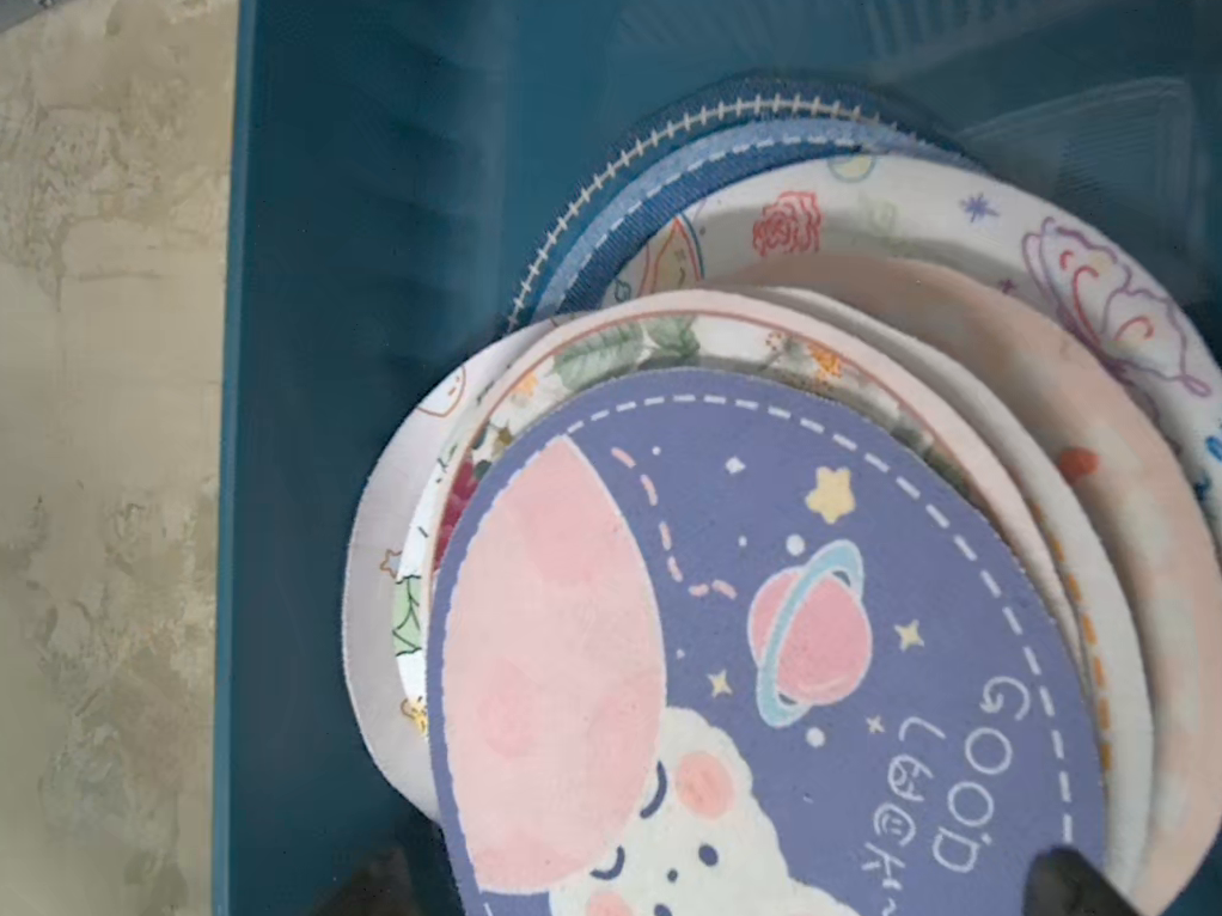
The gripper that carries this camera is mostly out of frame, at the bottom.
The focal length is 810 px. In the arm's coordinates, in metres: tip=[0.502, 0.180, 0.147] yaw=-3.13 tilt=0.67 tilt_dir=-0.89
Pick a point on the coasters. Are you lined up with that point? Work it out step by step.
Coasters: pixel (768, 709)
Where the gripper would land if lowered straight down: (898, 729)
Offset right in the picture: about -0.029 m
Offset up in the picture: about 0.000 m
Picture right, in the arm's axes = (cos(yaw), sin(yaw)) = (cos(-3.13), sin(-3.13)) = (-1.000, -0.012)
Picture up, in the arm's axes = (-sin(yaw), cos(yaw)) = (0.012, -1.000)
Move = offset right * picture right + offset up * picture up = -0.029 * (-1.000, -0.012) + 0.000 * (0.012, -1.000) = (0.029, 0.000) m
New position = tip + move = (0.502, 0.180) + (0.029, 0.000) = (0.531, 0.180) m
Length of the move = sqrt(0.029^2 + 0.000^2) = 0.029 m
Lined up (within 0.02 m)? 0.029 >= 0.02, so no
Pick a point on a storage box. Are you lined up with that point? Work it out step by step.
Storage box: pixel (356, 110)
Where the gripper would land if lowered straight down: (898, 729)
Offset right in the picture: about -0.154 m
Offset up in the picture: about 0.148 m
Picture right, in the arm's axes = (cos(yaw), sin(yaw)) = (cos(-3.13), sin(-3.13)) = (-1.000, -0.012)
Picture up, in the arm's axes = (-sin(yaw), cos(yaw)) = (0.012, -1.000)
Move = offset right * picture right + offset up * picture up = -0.154 * (-1.000, -0.012) + 0.148 * (0.012, -1.000) = (0.156, -0.146) m
New position = tip + move = (0.502, 0.180) + (0.156, -0.146) = (0.658, 0.034) m
Length of the move = sqrt(0.156^2 + (-0.146)^2) = 0.214 m
Lined up (within 0.02 m)? 0.214 >= 0.02, so no
